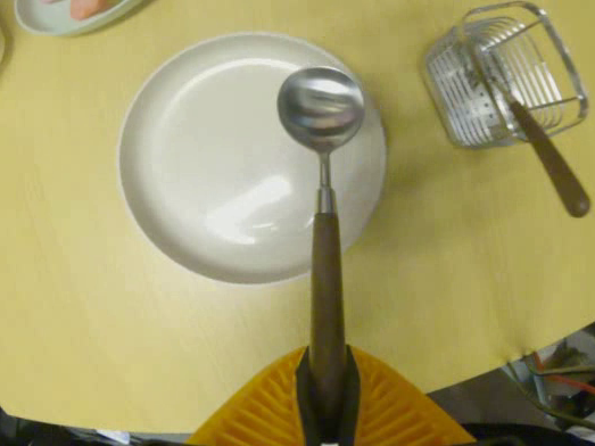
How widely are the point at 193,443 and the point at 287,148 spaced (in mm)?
260

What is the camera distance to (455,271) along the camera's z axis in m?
0.307

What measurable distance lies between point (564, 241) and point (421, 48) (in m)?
0.256

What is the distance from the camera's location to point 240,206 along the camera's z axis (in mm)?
307

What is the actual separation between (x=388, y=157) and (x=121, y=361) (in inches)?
13.90

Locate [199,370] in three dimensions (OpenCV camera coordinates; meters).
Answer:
(-0.098, 0.166, 0.332)

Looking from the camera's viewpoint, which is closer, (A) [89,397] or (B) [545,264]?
(B) [545,264]

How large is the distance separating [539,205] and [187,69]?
1.138 ft

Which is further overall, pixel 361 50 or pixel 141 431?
pixel 141 431

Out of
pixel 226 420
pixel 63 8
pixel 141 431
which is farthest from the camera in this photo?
pixel 141 431

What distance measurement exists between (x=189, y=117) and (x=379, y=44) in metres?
0.182

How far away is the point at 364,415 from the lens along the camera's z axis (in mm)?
91

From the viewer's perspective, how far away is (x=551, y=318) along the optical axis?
1.020 feet

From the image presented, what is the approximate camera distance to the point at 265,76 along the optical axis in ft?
0.942

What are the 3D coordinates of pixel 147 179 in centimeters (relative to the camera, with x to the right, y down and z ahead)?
(-13.0, -4.2, 30.2)

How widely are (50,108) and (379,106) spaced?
1.085 ft

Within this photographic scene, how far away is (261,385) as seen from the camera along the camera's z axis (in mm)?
110

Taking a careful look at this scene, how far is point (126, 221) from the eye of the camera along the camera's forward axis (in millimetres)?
320

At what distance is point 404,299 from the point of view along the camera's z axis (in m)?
0.313

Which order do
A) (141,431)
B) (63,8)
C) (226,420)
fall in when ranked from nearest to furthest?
1. (226,420)
2. (63,8)
3. (141,431)

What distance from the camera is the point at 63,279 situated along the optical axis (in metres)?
0.333

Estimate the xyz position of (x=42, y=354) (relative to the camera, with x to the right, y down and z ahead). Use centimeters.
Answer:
(-31.5, 18.6, 34.9)

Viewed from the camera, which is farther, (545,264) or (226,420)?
(545,264)
